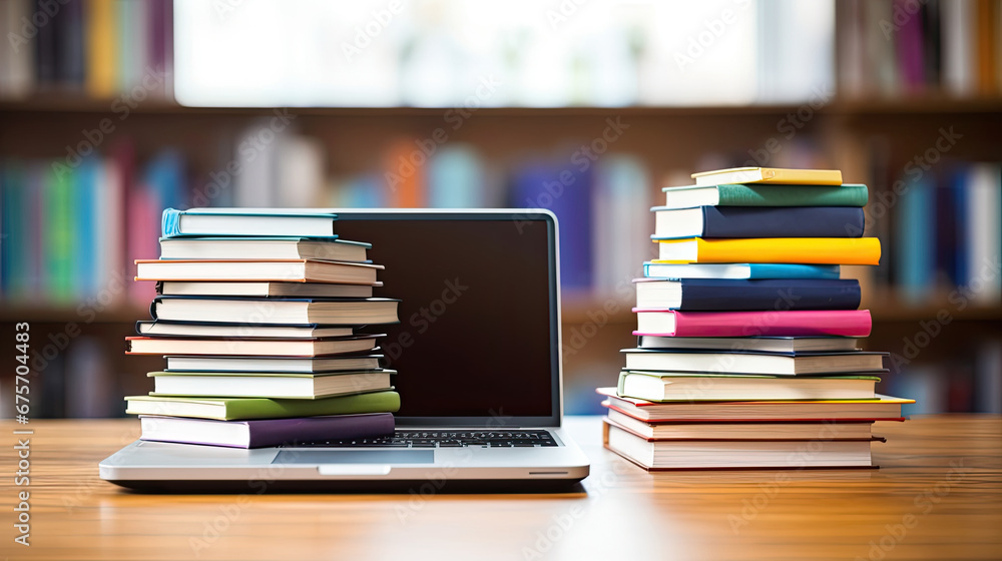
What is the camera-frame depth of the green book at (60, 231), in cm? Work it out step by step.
Edges: (58, 164), (58, 298)
True size across the line of sight: about 31.8 cm
Size in the image = 298 - 164 = 134 px
Focal length: about 810 px
Depth = focal length * true size / size in the image = 810 * 31.8 / 134 = 192.2 cm
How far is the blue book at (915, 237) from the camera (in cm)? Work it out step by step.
Edges: (916, 178), (916, 298)
True size across the line of sight: about 29.7 cm
Size in the image = 298 - 178 = 120 px
Depth = focal length * true size / size in the image = 810 * 29.7 / 120 = 200.5 cm
